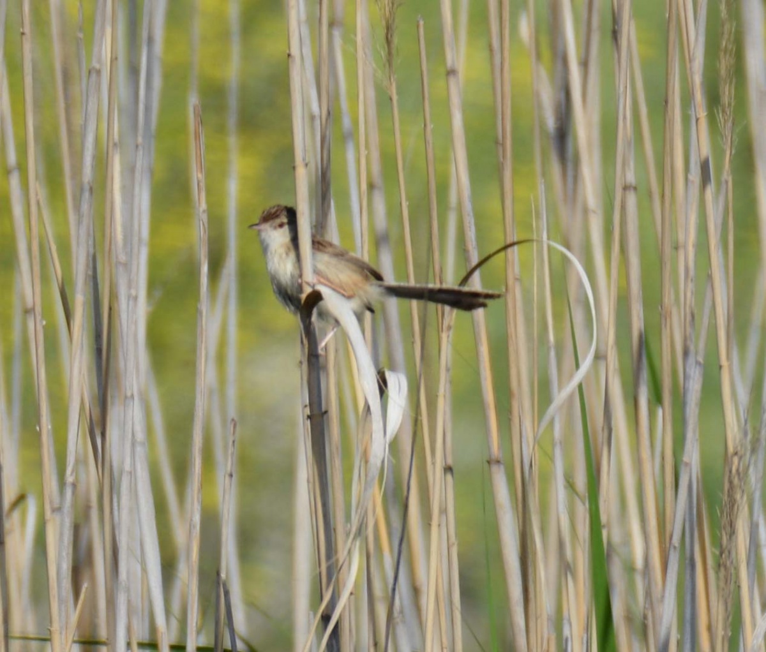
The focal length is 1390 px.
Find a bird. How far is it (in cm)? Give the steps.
Pixel: (342, 271)
Endpoints: (248, 227), (485, 305)
Size in the image = √((485 - 248)² + (305 - 227)²) = 250 px
Actual size ≈ 12.5 cm
Depth = focal length · actual size / size in the image = 1390 · 12.5 / 250 = 69.5 cm
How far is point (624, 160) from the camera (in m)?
0.583
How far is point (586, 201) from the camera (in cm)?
60.5
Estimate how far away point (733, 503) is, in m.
0.529
